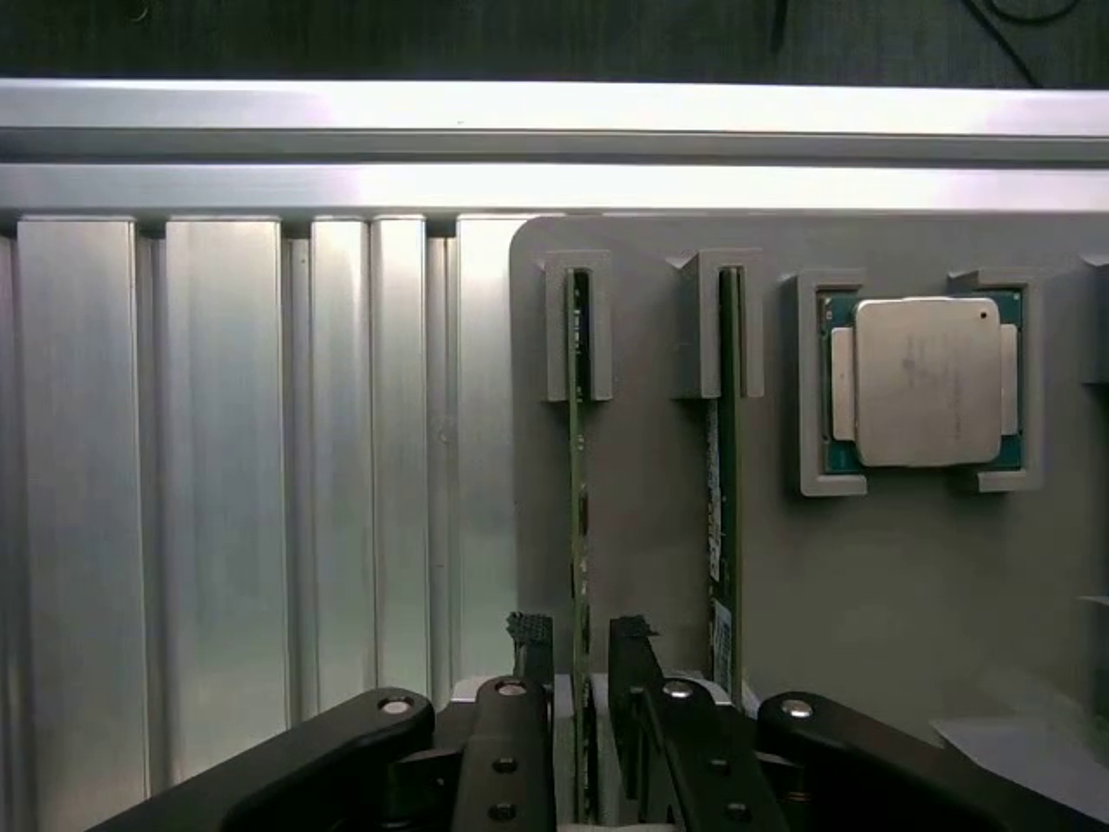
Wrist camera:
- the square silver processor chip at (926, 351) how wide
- Approx. 3.8 cm.
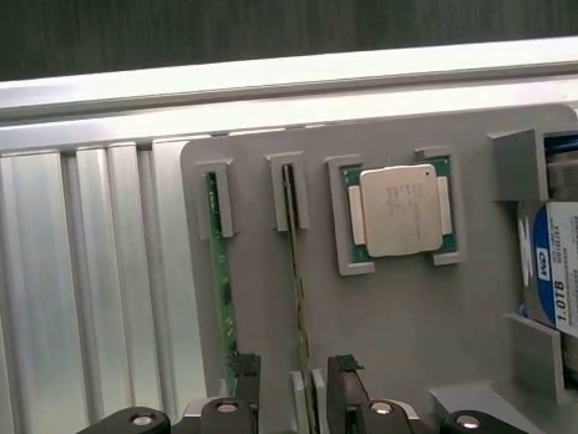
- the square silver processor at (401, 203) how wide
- Approx. 3.8 cm.
